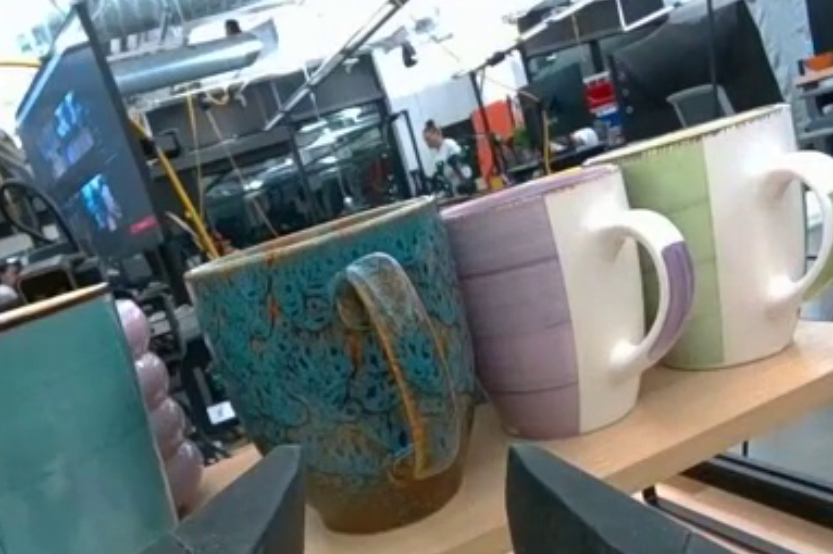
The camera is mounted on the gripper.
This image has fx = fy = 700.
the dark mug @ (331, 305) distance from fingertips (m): 0.122
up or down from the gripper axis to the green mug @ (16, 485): down
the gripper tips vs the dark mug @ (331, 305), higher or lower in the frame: lower
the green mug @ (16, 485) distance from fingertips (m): 0.160
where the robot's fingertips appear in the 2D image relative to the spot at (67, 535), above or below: above
